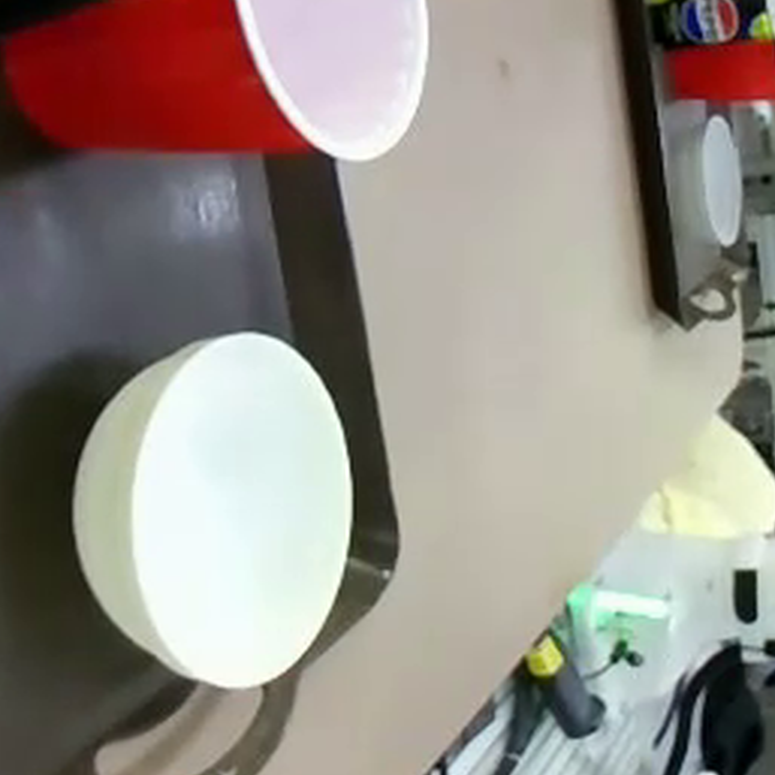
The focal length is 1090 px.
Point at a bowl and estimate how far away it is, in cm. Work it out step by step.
Location: (215, 483)
Edge pixels: (212, 339), (212, 683)
Size in pixels = 683 - 339 = 344 px
True size: about 11.1 cm
Distance = focal length * true size / size in pixels = 1090 * 11.1 / 344 = 35.2 cm
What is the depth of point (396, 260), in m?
0.56
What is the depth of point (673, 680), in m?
1.15
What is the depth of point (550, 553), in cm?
70.8
